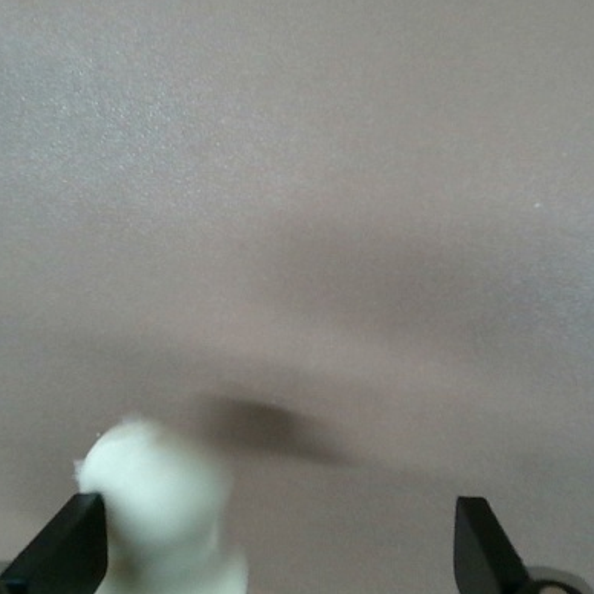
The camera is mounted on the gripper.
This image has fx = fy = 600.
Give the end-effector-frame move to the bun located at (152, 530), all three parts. 3.2 cm to the left; 0.7 cm up; 1.4 cm back
